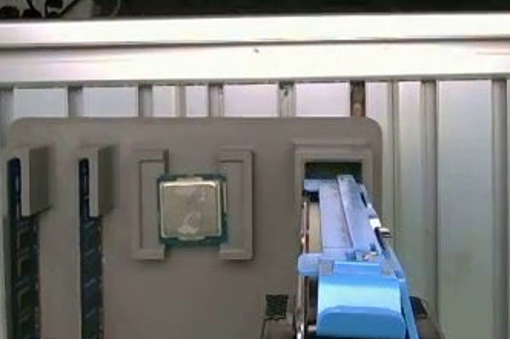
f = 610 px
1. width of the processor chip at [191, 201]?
To fit around the processor chip at [191, 201], the fingers should spread 3.4 centimetres.
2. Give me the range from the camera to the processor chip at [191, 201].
Along the camera's viewing axis, the processor chip at [191, 201] is 32.3 centimetres out.
